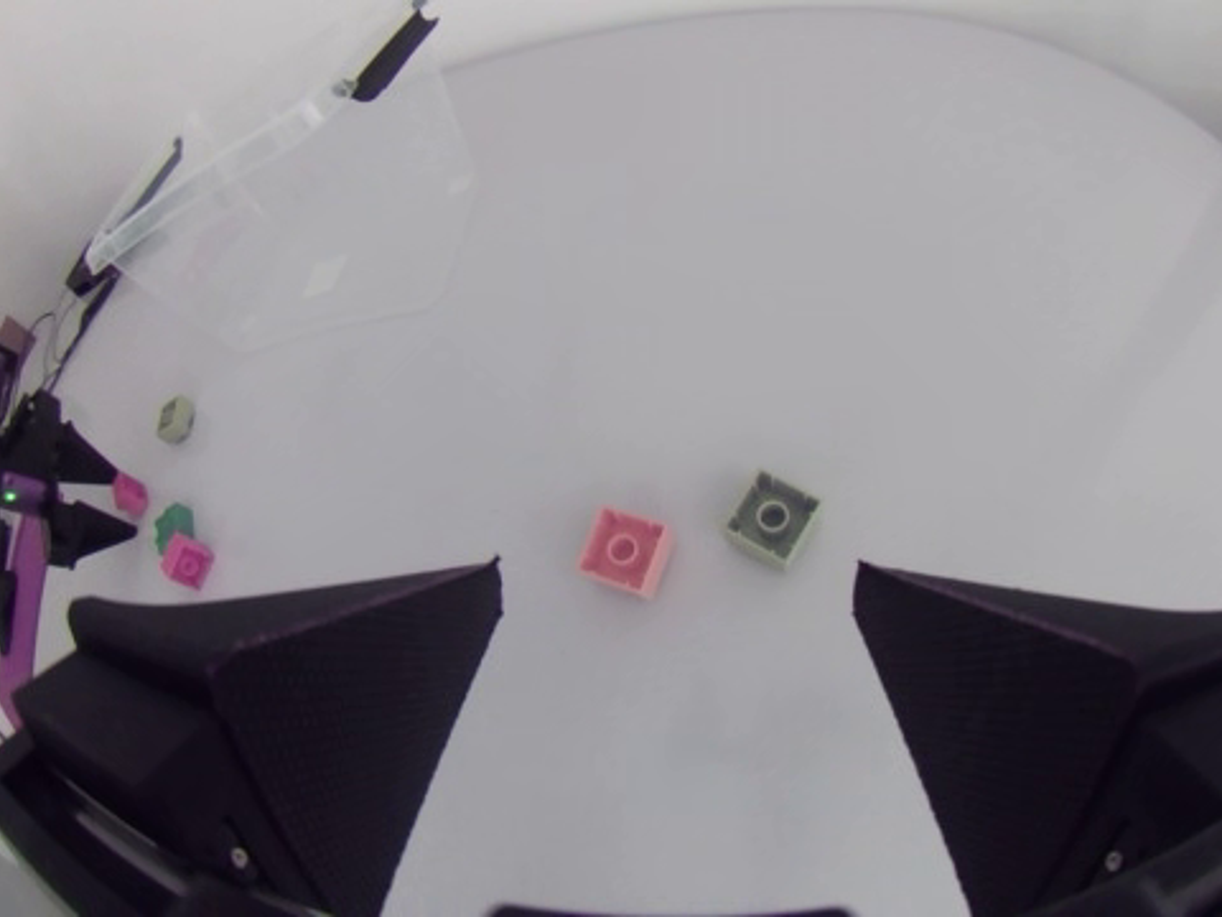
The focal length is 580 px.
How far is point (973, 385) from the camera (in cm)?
26.8
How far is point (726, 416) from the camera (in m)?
0.28
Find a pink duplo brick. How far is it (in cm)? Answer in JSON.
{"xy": [625, 548], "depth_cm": 24.7}
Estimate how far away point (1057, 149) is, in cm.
34.1
